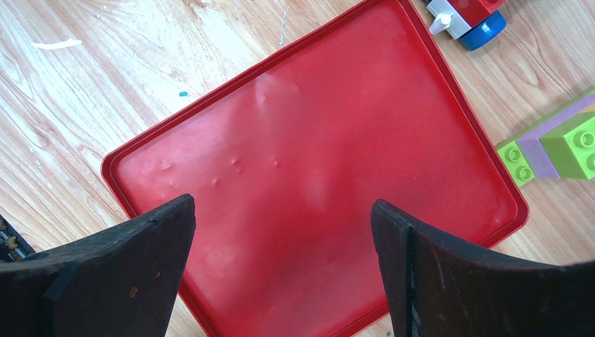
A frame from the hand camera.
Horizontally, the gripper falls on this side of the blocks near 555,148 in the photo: left
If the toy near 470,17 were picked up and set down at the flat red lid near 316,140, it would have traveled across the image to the left.
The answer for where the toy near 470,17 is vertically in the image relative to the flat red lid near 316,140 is up.
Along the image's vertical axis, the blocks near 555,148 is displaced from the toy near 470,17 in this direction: down.
